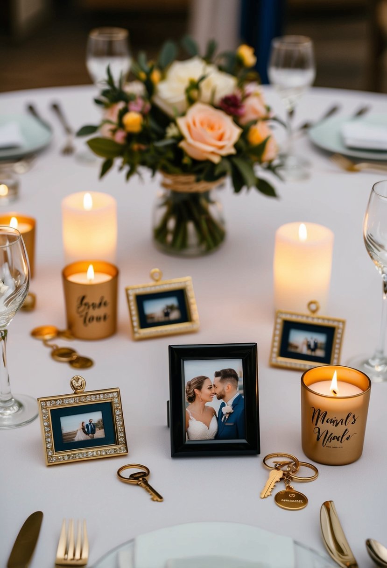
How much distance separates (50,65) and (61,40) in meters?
0.64

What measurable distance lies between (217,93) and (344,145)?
63 cm

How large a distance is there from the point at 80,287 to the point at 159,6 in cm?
563

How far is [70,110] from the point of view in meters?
1.99

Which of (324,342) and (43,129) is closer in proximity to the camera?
(324,342)

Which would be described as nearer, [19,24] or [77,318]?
[77,318]

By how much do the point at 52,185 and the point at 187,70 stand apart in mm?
544

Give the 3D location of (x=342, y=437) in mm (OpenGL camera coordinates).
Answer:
(173, -178, -798)

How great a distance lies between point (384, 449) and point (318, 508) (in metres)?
0.14

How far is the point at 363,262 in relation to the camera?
1.31 metres

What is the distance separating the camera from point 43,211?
150cm

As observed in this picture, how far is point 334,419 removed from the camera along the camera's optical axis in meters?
0.79

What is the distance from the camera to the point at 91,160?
1.73 metres

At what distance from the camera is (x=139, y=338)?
107 centimetres

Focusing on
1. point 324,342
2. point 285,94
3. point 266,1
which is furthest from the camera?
point 266,1

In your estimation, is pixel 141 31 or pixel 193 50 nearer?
pixel 193 50

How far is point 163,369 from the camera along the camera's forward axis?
3.31 ft

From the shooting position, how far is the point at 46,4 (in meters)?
6.43

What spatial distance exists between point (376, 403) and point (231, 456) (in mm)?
230

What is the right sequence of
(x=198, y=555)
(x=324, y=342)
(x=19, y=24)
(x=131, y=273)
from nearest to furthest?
(x=198, y=555) → (x=324, y=342) → (x=131, y=273) → (x=19, y=24)

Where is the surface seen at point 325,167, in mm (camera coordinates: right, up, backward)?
(327, 289, -1709)

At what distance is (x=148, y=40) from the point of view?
6039mm

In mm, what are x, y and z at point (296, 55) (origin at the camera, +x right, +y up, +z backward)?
(245, 543, -1644)
